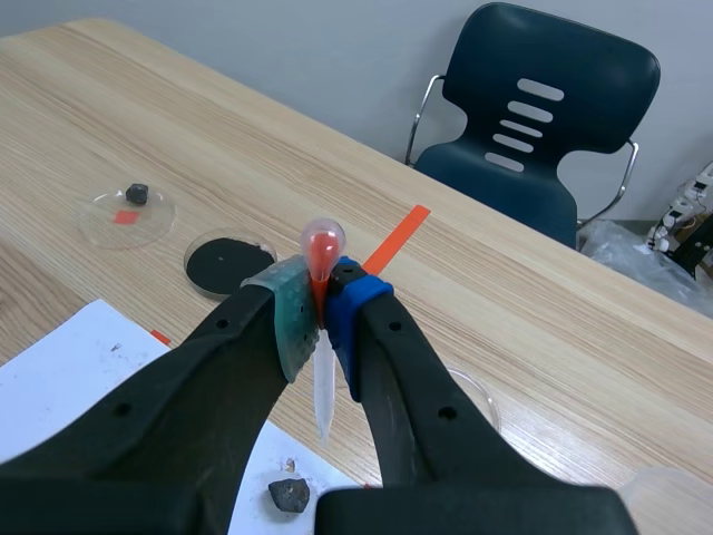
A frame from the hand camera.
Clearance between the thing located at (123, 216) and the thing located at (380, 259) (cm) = 24 centimetres
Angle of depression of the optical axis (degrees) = 48°
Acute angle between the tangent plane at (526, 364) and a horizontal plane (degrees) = 0°
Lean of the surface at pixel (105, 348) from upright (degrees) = 89°
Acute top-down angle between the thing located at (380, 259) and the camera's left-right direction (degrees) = 58°
